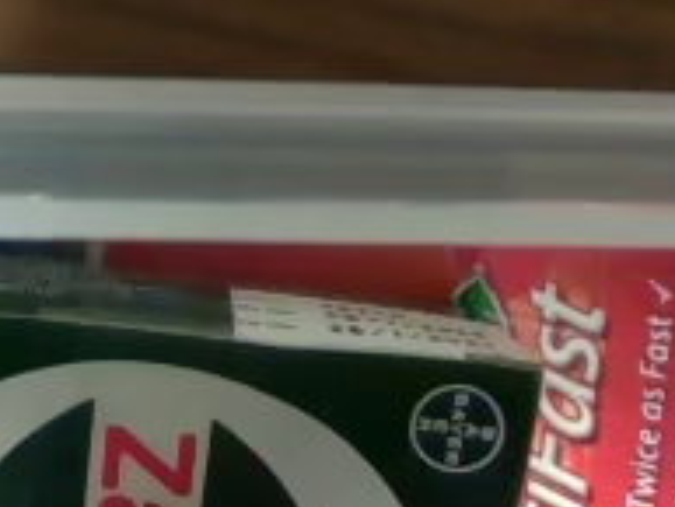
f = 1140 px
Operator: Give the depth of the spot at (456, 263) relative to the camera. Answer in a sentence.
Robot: From the lens, the spot at (456, 263) is about 129 millimeters away.
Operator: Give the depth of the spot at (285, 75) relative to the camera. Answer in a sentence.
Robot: From the lens, the spot at (285, 75) is about 146 millimeters away.
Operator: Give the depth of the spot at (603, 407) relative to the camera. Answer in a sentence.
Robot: From the lens, the spot at (603, 407) is about 136 millimeters away.
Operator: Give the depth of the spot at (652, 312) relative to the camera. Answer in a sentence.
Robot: From the lens, the spot at (652, 312) is about 136 millimeters away.
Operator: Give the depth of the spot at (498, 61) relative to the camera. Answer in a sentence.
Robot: From the lens, the spot at (498, 61) is about 151 millimeters away.
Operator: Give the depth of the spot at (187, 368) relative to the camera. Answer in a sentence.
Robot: From the lens, the spot at (187, 368) is about 100 millimeters away.
